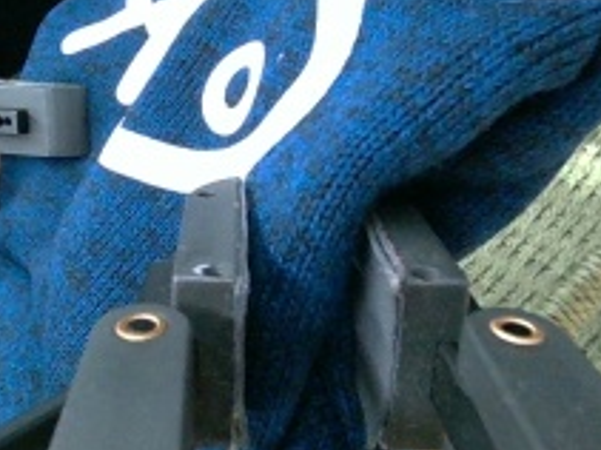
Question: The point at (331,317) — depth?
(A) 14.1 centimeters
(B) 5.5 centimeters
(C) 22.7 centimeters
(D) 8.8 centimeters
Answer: (D) 8.8 centimeters

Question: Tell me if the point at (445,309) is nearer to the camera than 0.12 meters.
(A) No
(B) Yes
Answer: (B) Yes

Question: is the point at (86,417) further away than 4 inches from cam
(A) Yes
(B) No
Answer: (B) No

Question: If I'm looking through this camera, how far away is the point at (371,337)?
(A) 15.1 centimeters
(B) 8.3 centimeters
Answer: (B) 8.3 centimeters

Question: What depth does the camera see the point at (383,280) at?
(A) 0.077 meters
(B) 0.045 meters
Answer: (A) 0.077 meters

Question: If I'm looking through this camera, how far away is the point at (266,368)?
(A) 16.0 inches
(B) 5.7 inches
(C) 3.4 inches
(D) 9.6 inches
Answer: (C) 3.4 inches

